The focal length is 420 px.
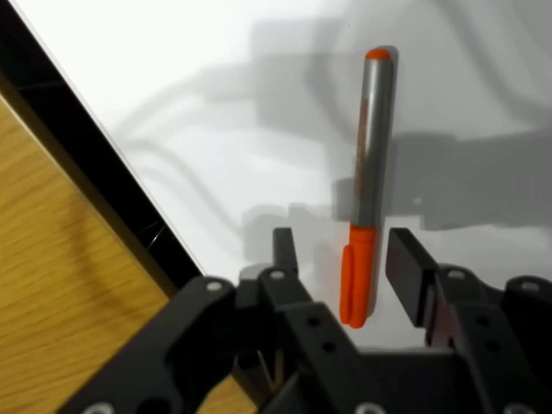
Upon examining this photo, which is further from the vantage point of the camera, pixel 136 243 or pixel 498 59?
pixel 136 243

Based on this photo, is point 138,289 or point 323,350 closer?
point 323,350

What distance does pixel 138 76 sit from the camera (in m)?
0.190

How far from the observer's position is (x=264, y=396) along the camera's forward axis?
10.31 inches

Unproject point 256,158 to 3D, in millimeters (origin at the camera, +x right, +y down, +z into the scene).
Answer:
(-10, -23, 201)

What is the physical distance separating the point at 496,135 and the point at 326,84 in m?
0.075

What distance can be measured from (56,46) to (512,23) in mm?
190

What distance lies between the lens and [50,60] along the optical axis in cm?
19.2

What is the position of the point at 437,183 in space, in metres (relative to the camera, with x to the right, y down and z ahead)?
(0.073, -0.011, 0.194)

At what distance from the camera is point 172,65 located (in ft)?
0.609

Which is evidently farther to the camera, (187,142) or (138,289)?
(138,289)

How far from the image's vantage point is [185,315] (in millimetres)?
104

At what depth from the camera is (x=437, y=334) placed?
12.3 cm

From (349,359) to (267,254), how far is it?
144 mm

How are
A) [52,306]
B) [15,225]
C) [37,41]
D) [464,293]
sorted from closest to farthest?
[464,293] < [37,41] < [15,225] < [52,306]

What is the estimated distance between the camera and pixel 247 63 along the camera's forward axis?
18.1cm

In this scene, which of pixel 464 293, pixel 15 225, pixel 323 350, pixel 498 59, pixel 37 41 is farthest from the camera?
pixel 15 225

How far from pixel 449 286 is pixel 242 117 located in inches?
4.51

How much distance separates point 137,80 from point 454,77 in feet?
0.448

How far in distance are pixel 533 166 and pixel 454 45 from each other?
0.209 ft

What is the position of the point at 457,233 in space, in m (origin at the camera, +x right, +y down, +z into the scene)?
(0.086, 0.012, 0.204)

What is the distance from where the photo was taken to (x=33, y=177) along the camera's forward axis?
20.5 cm

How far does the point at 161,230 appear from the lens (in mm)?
230
